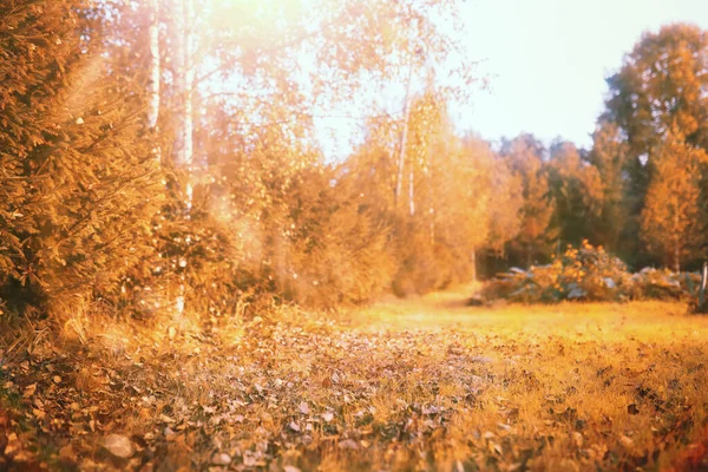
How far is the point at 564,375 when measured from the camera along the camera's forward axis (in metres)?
5.05

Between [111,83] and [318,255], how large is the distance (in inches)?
233

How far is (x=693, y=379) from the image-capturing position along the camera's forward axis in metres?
4.70

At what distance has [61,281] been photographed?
5113 mm

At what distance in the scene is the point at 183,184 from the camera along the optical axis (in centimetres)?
758

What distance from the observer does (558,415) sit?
3.83 meters

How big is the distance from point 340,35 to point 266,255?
4094 millimetres

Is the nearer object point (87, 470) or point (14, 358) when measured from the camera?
point (87, 470)

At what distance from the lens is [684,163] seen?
22766 millimetres

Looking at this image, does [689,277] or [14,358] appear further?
[689,277]

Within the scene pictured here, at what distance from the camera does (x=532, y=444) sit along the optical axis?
3.26m

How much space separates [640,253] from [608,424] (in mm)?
26619

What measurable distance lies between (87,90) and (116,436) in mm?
3737

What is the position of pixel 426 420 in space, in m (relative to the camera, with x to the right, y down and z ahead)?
(0.53, 1.35, 3.71)

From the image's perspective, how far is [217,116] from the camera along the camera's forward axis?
903 cm

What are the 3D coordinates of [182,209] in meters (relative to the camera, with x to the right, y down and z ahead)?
(-2.59, -0.40, 7.67)

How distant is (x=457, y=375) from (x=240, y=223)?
15.0ft

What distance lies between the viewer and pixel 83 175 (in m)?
5.20

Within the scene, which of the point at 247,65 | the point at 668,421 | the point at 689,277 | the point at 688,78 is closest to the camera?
the point at 668,421

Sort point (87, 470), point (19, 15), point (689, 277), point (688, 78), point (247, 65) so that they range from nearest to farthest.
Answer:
point (87, 470) → point (19, 15) → point (247, 65) → point (689, 277) → point (688, 78)

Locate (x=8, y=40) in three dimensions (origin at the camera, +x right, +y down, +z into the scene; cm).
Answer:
(-316, -179, 464)

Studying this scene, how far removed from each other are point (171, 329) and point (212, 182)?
2.58 meters

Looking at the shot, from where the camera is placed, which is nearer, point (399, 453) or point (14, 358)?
point (399, 453)
